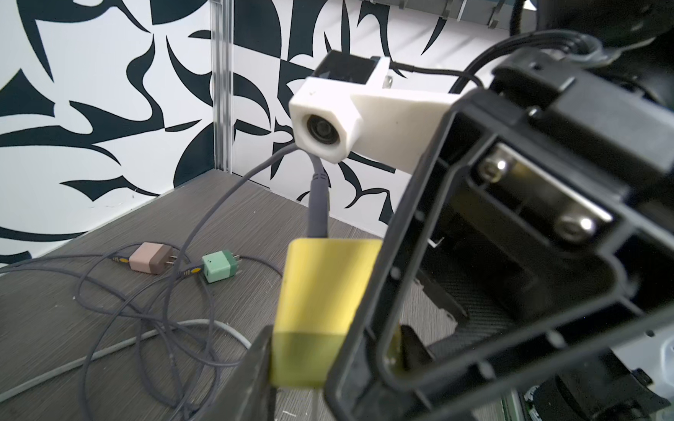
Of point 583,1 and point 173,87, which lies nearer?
point 583,1

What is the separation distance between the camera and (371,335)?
0.057m

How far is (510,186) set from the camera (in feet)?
0.209

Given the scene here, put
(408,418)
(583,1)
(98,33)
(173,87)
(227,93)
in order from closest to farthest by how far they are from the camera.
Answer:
(408,418)
(583,1)
(98,33)
(173,87)
(227,93)

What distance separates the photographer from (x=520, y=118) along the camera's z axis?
65 mm

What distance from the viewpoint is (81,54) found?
0.382 metres

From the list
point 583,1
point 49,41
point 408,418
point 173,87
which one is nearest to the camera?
point 408,418

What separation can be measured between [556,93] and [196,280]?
47.6 centimetres

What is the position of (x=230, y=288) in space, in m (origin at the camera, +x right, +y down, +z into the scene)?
(-0.177, 0.119, 0.427)

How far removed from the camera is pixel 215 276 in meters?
0.422

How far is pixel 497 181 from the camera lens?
0.213 ft

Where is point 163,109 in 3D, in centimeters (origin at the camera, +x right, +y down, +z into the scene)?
(-38.2, -20.9, 54.4)

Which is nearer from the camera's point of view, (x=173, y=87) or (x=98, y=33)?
(x=98, y=33)

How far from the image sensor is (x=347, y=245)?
92 millimetres

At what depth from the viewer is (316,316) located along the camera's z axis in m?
0.080

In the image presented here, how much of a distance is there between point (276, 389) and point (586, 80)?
0.107m

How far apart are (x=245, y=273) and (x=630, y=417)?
504 mm

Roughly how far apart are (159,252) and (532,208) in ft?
1.625

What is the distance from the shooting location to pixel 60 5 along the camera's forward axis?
341 millimetres

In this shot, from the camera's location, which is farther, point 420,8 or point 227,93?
point 227,93

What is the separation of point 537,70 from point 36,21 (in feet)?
1.861

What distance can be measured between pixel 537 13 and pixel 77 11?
57.3 cm

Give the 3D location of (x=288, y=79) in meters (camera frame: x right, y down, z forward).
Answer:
(-0.117, -0.292, 0.591)
